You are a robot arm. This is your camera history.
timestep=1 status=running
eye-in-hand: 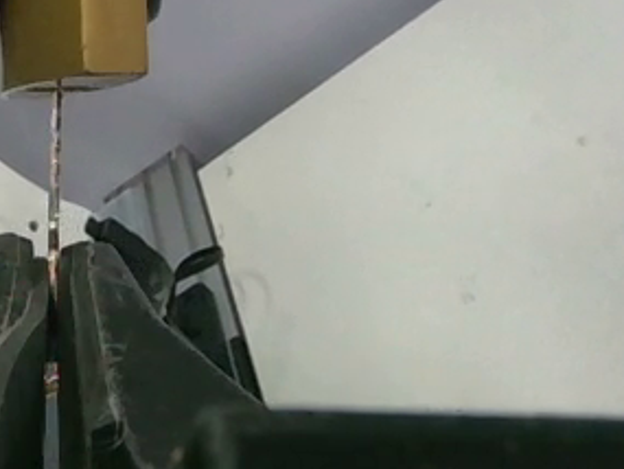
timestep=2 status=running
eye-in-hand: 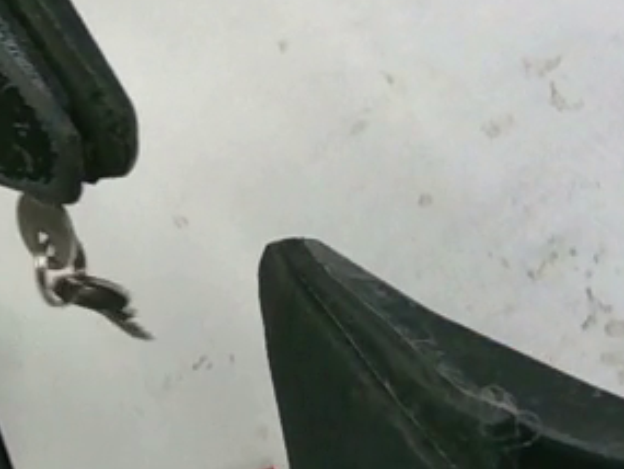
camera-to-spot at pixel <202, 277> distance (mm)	491
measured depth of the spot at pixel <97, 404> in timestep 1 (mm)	85
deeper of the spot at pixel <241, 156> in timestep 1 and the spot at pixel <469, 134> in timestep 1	spot at pixel <241, 156> in timestep 1
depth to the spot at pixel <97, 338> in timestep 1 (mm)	101
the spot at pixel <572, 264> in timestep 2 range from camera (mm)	436
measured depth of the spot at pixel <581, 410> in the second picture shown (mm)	89
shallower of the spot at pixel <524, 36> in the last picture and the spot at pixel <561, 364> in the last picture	spot at pixel <561, 364> in the last picture
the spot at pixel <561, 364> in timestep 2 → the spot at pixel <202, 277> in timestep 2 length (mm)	170
